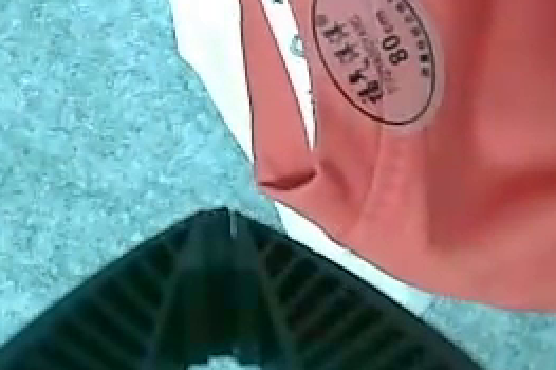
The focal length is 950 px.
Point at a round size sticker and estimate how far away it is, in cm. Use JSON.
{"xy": [373, 39], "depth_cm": 18.9}
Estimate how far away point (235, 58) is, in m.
0.228
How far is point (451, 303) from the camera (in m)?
0.248
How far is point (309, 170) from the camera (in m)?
0.193
